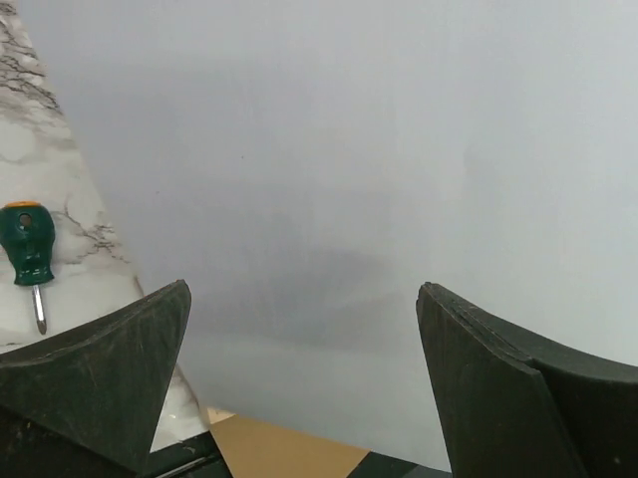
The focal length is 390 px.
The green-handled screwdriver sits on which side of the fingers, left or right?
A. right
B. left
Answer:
B
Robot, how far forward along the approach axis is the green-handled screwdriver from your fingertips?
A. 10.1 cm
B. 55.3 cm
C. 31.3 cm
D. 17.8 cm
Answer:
A
